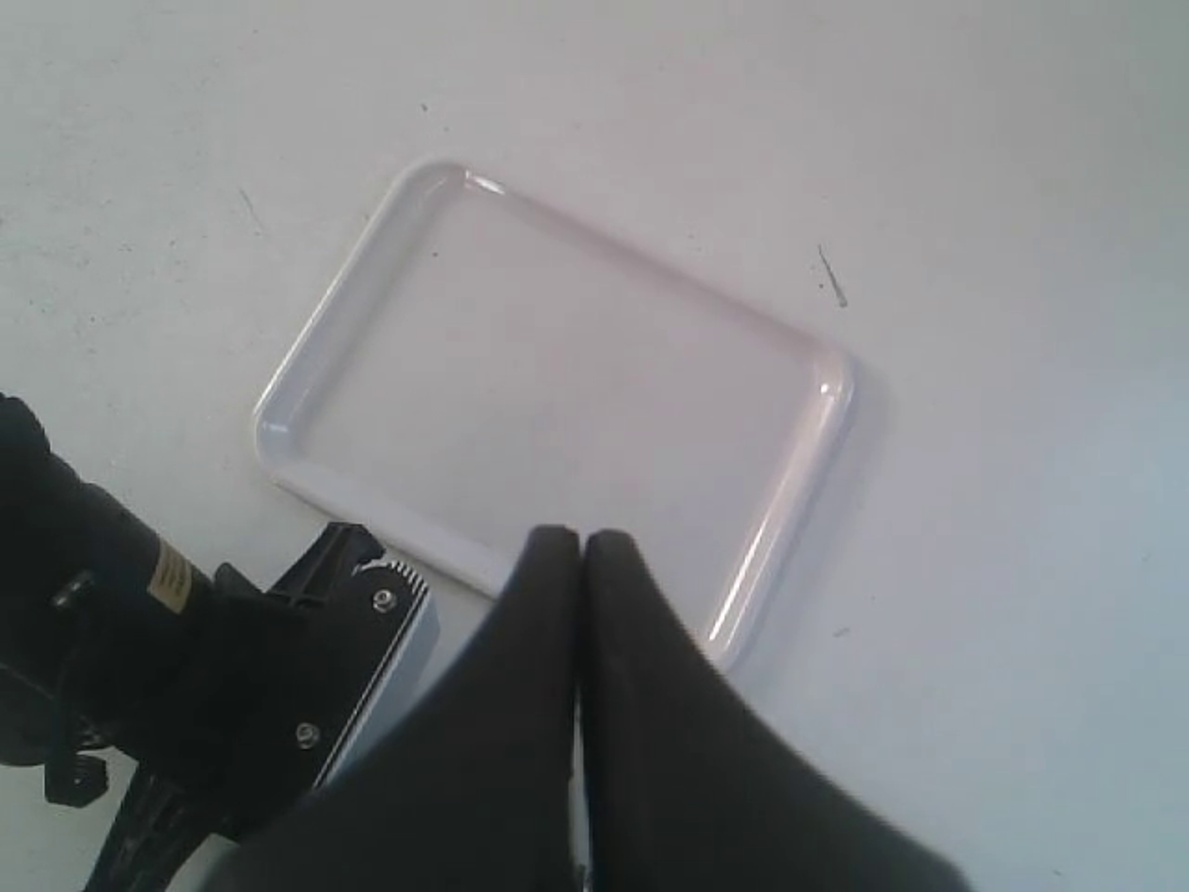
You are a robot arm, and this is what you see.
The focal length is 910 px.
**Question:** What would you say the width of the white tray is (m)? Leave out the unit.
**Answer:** 0.274

